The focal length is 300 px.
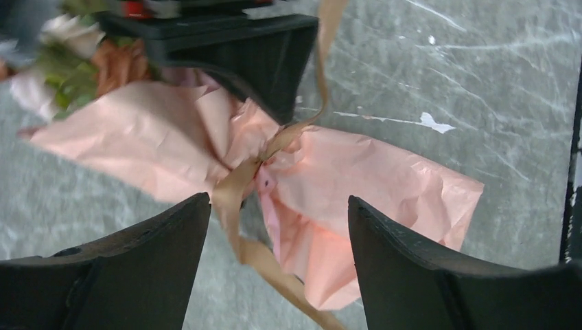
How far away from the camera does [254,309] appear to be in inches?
11.43

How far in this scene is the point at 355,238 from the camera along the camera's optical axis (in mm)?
130

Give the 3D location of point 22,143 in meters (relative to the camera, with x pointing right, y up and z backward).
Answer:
(-0.306, 0.027, -0.334)

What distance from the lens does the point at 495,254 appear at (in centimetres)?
26.9

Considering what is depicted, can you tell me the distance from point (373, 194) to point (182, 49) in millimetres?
171

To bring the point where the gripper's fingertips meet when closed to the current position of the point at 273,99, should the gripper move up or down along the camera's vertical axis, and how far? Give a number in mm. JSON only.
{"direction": "up", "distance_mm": 63}

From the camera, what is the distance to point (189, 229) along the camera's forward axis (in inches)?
4.80

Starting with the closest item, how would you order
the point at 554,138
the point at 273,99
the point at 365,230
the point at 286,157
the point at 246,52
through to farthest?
the point at 365,230, the point at 246,52, the point at 273,99, the point at 286,157, the point at 554,138

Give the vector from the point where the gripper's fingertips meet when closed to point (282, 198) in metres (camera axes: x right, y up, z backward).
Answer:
(0.000, -0.009, -0.097)

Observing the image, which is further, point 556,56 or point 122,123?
point 556,56

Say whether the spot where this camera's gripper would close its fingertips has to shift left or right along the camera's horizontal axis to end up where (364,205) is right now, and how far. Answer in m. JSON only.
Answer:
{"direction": "right", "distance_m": 0.037}

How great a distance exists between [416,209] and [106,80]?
0.264m

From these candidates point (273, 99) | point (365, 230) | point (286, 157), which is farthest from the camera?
point (286, 157)

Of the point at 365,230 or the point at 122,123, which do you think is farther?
the point at 122,123

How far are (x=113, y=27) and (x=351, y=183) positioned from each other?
19.3 cm

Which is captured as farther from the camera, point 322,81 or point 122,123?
point 322,81

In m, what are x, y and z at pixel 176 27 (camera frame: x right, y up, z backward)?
(-0.050, 0.061, -0.128)

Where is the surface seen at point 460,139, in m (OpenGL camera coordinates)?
(0.162, 0.026, -0.280)

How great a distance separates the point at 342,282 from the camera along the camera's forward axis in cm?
23.7

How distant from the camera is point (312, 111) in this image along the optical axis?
298 mm

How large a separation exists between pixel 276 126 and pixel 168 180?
0.101 m

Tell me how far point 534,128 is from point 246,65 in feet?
0.897

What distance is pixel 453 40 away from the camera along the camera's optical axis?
11.30 inches

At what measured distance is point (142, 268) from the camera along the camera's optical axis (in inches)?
3.28

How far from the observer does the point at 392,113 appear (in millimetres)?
289

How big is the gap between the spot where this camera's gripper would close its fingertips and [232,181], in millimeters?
97
